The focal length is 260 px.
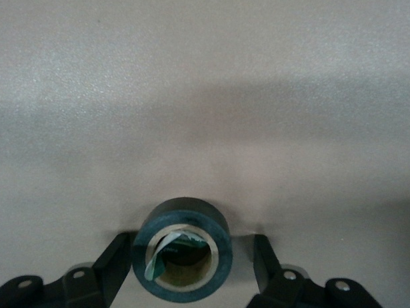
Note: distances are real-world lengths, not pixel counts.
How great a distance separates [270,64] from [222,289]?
0.419 ft

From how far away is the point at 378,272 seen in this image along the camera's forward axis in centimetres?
14.6

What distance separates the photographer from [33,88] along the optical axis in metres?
0.131

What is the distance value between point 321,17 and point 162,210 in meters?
0.119

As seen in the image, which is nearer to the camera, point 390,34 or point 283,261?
point 390,34

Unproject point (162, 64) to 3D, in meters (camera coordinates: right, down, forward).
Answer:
(-0.020, -0.044, 0.126)

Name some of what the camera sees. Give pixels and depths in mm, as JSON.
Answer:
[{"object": "black tape roll", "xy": [184, 213], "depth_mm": 124}]

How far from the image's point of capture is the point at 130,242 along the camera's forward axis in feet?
0.482

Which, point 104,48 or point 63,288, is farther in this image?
point 104,48

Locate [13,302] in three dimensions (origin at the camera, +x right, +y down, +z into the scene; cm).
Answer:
(-6.8, 5.3, 9.1)

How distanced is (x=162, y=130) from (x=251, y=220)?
6.9cm

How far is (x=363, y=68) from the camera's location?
12.3 cm

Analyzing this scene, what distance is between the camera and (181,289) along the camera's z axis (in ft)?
0.418

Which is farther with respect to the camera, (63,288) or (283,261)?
(283,261)

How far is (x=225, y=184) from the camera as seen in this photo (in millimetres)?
138

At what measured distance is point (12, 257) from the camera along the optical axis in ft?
0.497

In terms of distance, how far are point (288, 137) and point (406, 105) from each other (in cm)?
6.0

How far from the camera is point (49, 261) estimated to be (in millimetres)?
151
